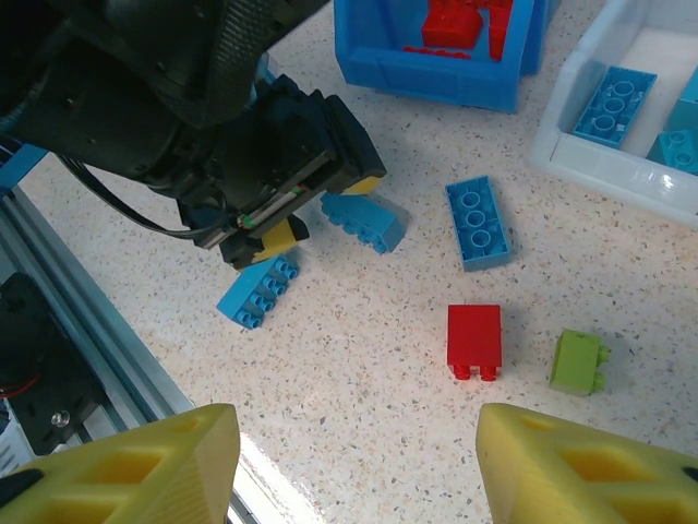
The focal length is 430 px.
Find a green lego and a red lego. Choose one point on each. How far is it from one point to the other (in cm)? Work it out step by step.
Green lego: at (578, 360), depth ~ 23.7 cm
Red lego: at (474, 341), depth ~ 25.9 cm
Offset in the image plane ~ 5.3 cm
Depth offset = 25.9 - 23.7 = 2.2 cm
Total distance = sqrt(offset in the image plane**2 + depth offset**2) = sqrt(5.3**2 + 2.2**2) = 5.7 cm
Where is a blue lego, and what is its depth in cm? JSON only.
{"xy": [478, 222], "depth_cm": 30.9}
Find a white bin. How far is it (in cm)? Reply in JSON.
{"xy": [567, 132], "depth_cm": 30.2}
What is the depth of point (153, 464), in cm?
6.9
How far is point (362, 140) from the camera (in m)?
0.246
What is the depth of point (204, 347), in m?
0.351
